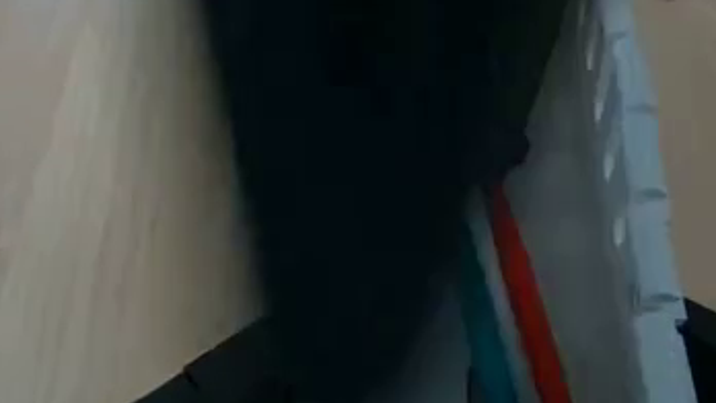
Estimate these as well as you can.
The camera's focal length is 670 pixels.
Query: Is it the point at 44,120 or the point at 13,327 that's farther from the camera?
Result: point at 44,120
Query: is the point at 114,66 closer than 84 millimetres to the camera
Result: Nope.
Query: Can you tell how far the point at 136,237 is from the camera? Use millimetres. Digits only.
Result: 148
